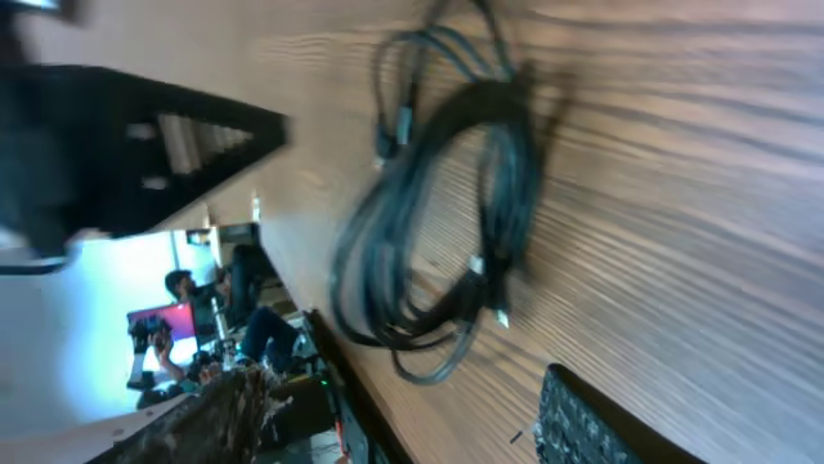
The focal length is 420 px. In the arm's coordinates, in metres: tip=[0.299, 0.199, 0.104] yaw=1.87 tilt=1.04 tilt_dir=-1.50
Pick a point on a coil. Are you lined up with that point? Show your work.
Coil: pixel (449, 221)
Going straight down, the gripper lands at: (677, 288)
Gap right in the picture ~ -0.145 m
Gap up in the picture ~ -0.002 m
Picture right, in the arm's axes = (cos(yaw), sin(yaw)) = (cos(1.87), sin(1.87)) = (-0.295, 0.956)
Picture up, in the arm's axes = (-sin(yaw), cos(yaw)) = (-0.956, -0.295)
Move = gap right * picture right + gap up * picture up = -0.145 * (-0.295, 0.956) + (-0.002) * (-0.956, -0.295) = (0.045, -0.138) m
Goal = tip + move = (0.299, 0.199) + (0.045, -0.138) = (0.344, 0.061) m
Length of the move = sqrt(0.045**2 + (-0.138)**2) = 0.145 m
Lined up (within 0.02 m)? 0.145 >= 0.02, so no
